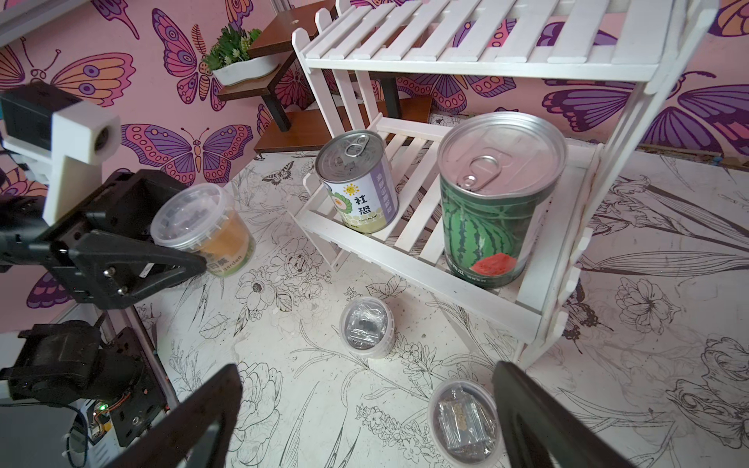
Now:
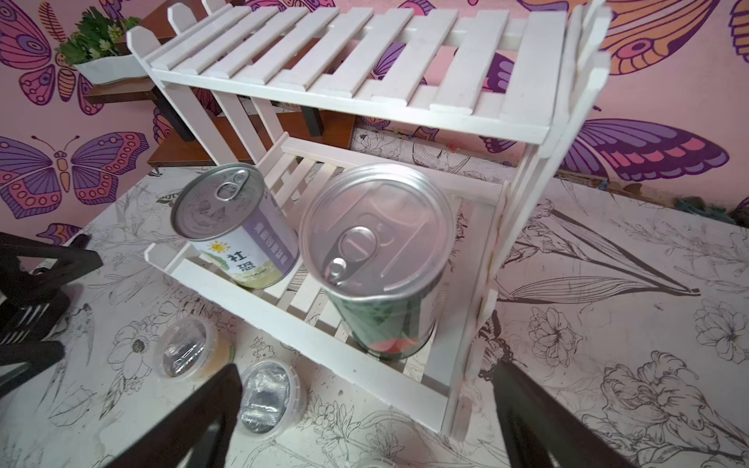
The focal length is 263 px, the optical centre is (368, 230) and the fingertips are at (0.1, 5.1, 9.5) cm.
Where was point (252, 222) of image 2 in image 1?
[375, 172]
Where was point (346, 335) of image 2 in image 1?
[445, 268]
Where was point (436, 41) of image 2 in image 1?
[547, 12]
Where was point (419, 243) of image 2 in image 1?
[535, 164]
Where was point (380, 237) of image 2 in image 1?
[501, 162]
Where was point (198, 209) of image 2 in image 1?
[333, 163]
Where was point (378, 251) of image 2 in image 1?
[501, 170]
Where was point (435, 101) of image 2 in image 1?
[553, 55]
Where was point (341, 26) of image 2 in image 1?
[456, 11]
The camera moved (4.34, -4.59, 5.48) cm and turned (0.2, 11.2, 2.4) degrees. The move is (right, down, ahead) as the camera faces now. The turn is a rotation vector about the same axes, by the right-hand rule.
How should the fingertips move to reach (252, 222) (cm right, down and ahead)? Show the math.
Same point in image 1: (375, 172)
Lens distortion: small
Corrected for the turn = (375, 172) rotated by (-0.2, -11.2, -2.4) degrees = (321, 173)
Shift in x = 321 - 252 = 69 px
Pixels from centre = 321 - 368 = -47 px
Depth = (focal length * move right - pixels from centre * move ahead) / shift = (263 * 4.34 - (-47) * 5.48) / 69 = (1141.42 - (-257.56)) / 69 = 1398.98 / 69 = 20.3 cm
Right of the camera = (x - centre x) * depth / focal length = (252 - 368) * 20.3 / 263 = -9.0 cm
Down from the camera = (y - centre y) * depth / focal length = (222 - 230) * 20.3 / 263 = -0.6 cm
From the fingertips = (right, down, depth) - fingertips = (-9.0, -0.6, 20.3) - (0.1, 5.1, 9.5) = (-9.1, -5.7, 10.8) cm
Between the fingers? no
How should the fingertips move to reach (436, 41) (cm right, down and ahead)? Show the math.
Same point in image 1: (547, 12)
Lens distortion: small
Corrected for the turn = (547, 12) rotated by (-0.2, -11.2, -2.4) degrees = (472, 29)
Shift in x = 472 - 436 = 36 px
Pixels from centre = 472 - 368 = 104 px
Depth = (focal length * move right - pixels from centre * move ahead) / shift = (263 * 4.34 - 104 * 5.48) / 36 = (1141.42 - 569.92) / 36 = 571.5 / 36 = 15.9 cm
Right of the camera ≈ 4.1 cm
Down from the camera ≈ -10.7 cm
From the fingertips = (right, down, depth) - fingertips = (4.1, -10.7, 15.9) - (0.1, 5.1, 9.5) = (4.0, -15.8, 6.4) cm
Between the fingers? no
